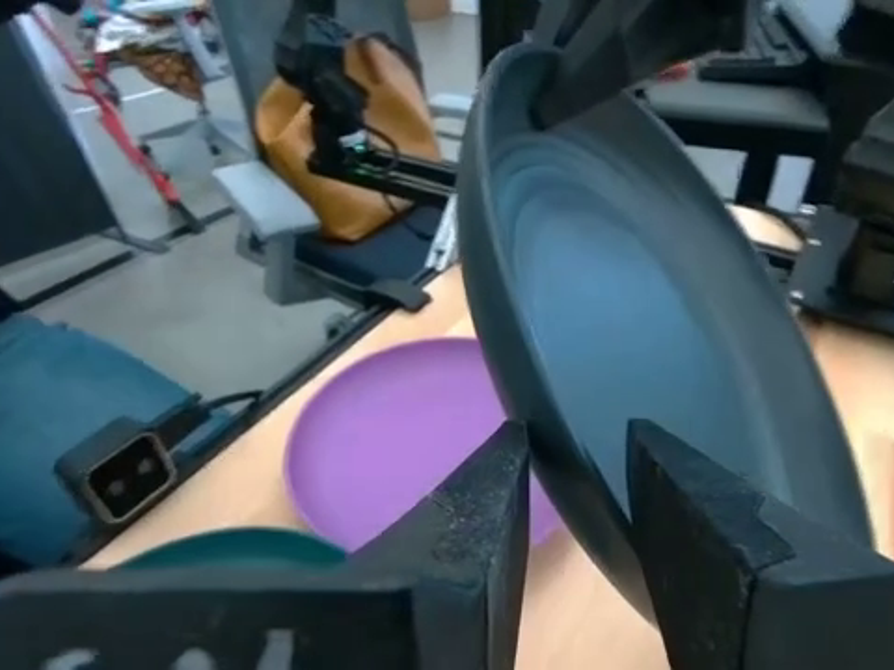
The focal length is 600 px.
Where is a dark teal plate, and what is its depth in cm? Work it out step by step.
Position in the image: (243, 548)
Opposite edges: (151, 549), (337, 547)
Size in the image = √((337 − 151)² + (549 − 547)²) = 186 px
True size ≈ 9.8 cm
Depth = focal length × true size / size in the image = 600 × 9.8 / 186 = 31.6 cm
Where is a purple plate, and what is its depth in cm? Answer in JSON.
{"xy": [405, 412], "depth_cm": 43.1}
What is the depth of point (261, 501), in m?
0.37
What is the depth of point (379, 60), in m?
1.15
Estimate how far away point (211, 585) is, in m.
0.04
